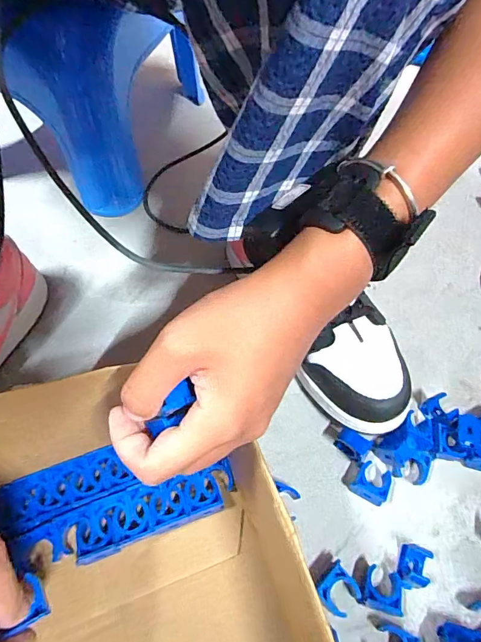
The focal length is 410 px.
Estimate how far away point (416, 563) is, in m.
0.297
